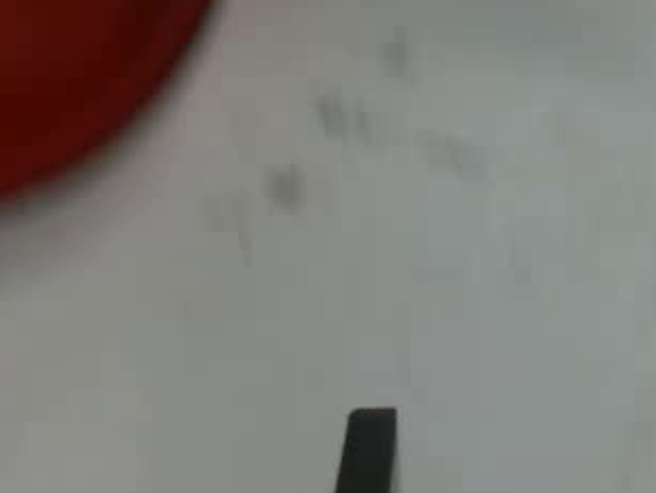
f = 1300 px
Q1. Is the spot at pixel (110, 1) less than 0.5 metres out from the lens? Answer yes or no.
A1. Yes.

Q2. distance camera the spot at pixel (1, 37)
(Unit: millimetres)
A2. Around 343 millimetres.

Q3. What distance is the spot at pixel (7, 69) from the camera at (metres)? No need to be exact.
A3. Around 0.34 metres.

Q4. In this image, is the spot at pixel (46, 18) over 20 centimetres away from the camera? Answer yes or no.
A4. Yes.

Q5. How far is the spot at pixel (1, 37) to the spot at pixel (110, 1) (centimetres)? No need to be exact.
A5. Around 3 centimetres.

